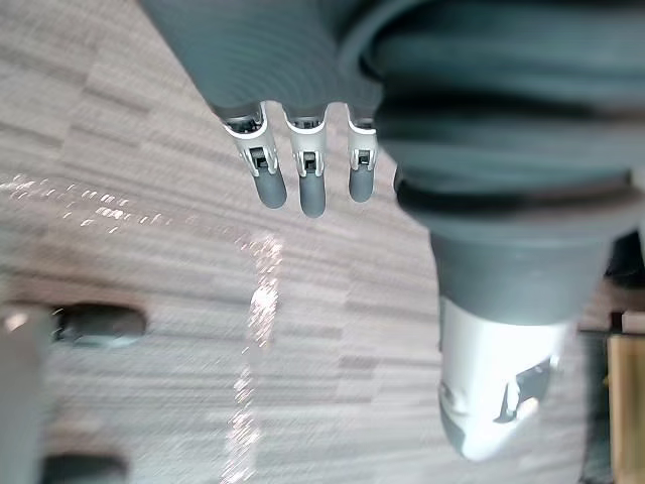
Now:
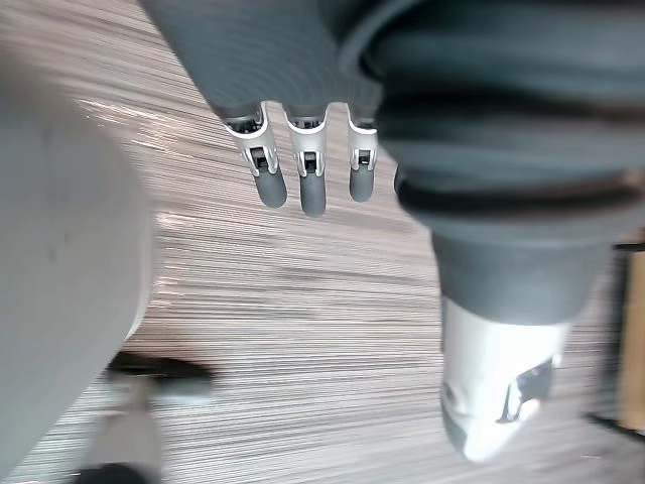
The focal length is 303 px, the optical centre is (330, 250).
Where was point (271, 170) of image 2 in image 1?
on the gripper
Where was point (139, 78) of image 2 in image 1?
[236, 216]
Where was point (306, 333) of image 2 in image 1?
[351, 426]
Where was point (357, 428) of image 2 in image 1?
out of view
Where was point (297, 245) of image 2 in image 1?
[345, 345]
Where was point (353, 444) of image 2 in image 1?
out of view
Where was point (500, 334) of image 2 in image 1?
on the gripper
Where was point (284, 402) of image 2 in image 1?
out of view
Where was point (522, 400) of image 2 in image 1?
on the gripper
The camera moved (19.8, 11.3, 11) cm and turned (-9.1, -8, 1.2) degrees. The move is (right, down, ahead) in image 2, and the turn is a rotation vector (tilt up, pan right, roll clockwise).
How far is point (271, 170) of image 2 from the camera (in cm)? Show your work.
In image 1: it moves with the camera, so can't triangulate
Estimated depth ≈ 15.7 cm
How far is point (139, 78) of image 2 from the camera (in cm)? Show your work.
In image 1: (236, 216)
Lens distortion: small
With the camera's turn undone = (236, 216) rotated by (9.1, 8, -1.2) degrees = (278, 169)
Shift in x = 278 − 139 = 139 px
Pixels from centre = 278 − 330 = -52 px
Depth = (focal length × move right − pixels from centre × move ahead) ÷ shift = (303 × 19.8 − (-52) × 11) ÷ 139 = (5999.4 − (-572)) ÷ 139 = 6571.4 ÷ 139 = 47.3 cm
